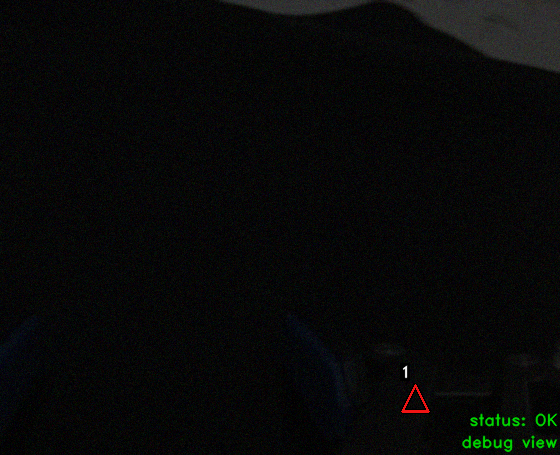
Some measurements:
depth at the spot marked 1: 86 mm
